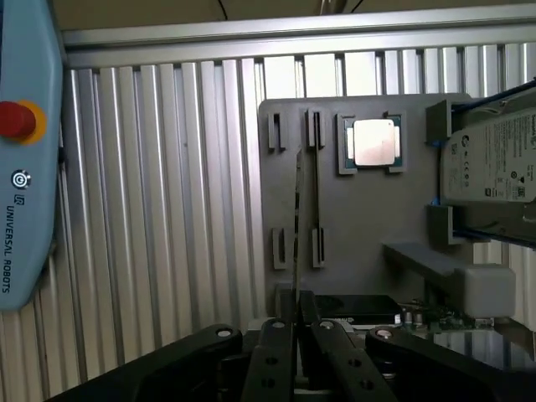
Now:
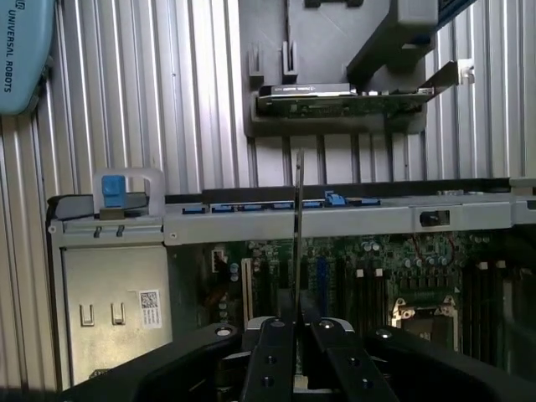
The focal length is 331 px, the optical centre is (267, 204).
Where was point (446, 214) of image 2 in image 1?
out of view
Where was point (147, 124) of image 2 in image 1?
[159, 307]
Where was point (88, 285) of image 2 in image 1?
out of view
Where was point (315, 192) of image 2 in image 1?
hidden
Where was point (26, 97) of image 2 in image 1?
[26, 295]
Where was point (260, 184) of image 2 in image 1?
hidden
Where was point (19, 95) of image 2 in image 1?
[18, 294]
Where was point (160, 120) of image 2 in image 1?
[173, 303]
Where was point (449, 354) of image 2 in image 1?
on the gripper
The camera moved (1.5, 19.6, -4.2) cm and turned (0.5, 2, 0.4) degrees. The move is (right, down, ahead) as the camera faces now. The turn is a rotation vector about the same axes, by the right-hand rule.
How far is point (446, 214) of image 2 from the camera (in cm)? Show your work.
In image 1: out of view, so can't triangulate
Depth by eye ≈ 21.2 cm
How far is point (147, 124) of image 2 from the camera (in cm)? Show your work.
In image 1: (159, 307)
Lens distortion: small
Without the rotation = (159, 307) rotated by (-0.5, -2, -0.4) degrees = (146, 312)
Parallax in y = 312 - 124 = 188 px
Pixels from centre = 312 - 204 = 108 px
Depth = (focal length × move down - pixels from centre × move ahead) / parallax = (331 × 19.6 - 108 × (-4.2)) / 188 = (6487.6 - (-453.6)) / 188 = 6941.2 / 188 = 36.9 cm
